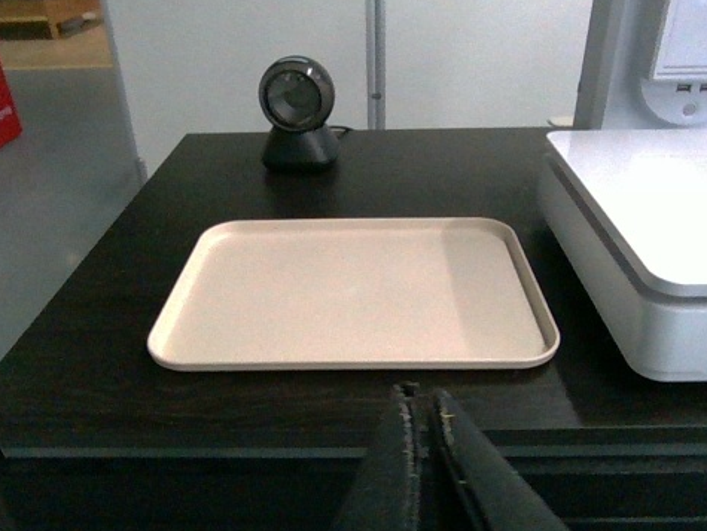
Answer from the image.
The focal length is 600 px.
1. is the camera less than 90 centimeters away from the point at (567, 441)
Yes.
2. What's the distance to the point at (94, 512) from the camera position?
Roughly 42.4 centimeters.
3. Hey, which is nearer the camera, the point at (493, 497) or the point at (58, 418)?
The point at (493, 497).
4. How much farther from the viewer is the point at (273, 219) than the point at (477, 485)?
Roughly 56.2 centimeters.
